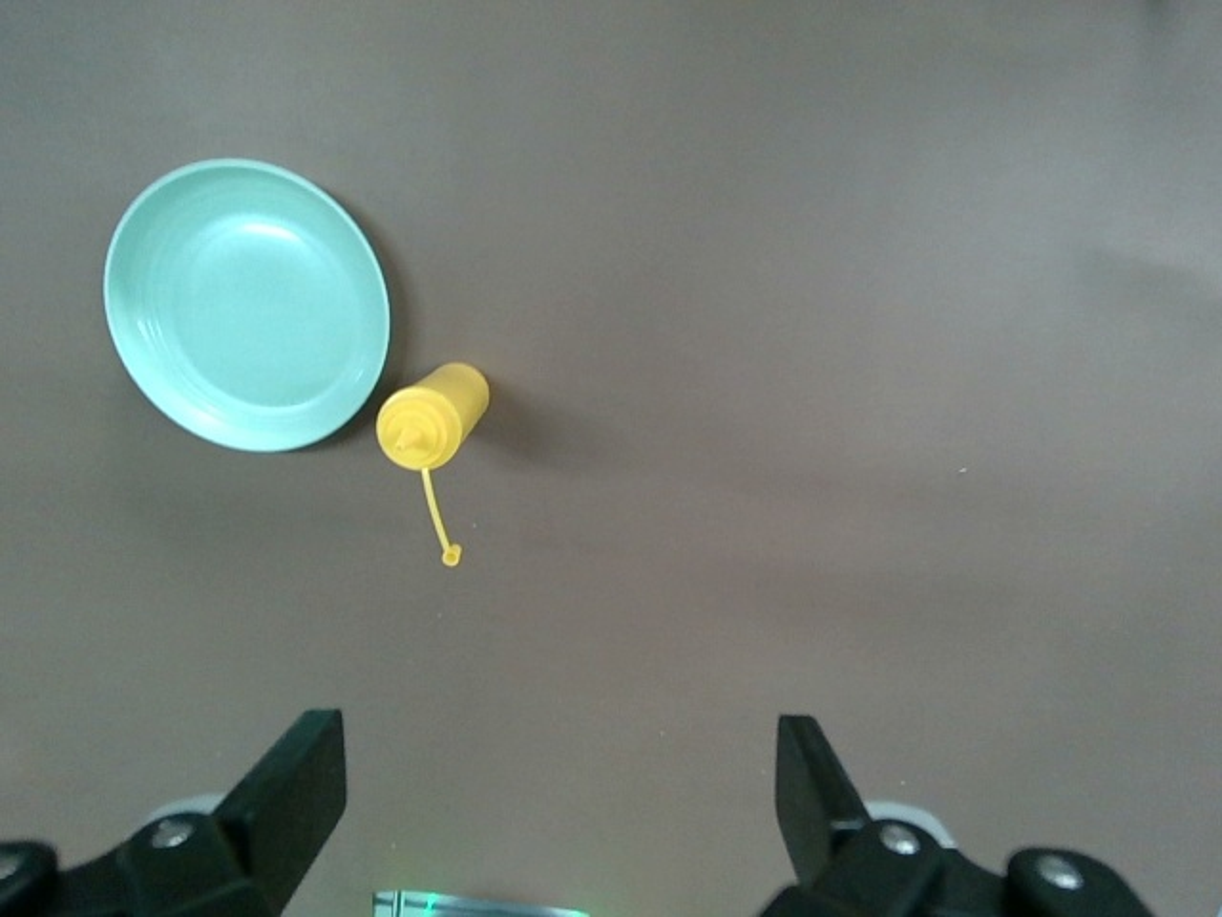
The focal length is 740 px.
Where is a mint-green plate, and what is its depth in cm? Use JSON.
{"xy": [249, 310], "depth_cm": 53.9}
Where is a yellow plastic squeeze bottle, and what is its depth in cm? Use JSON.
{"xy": [430, 415], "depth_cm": 41.1}
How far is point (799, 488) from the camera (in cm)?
57.1
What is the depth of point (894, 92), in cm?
50.2
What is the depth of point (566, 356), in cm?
54.7
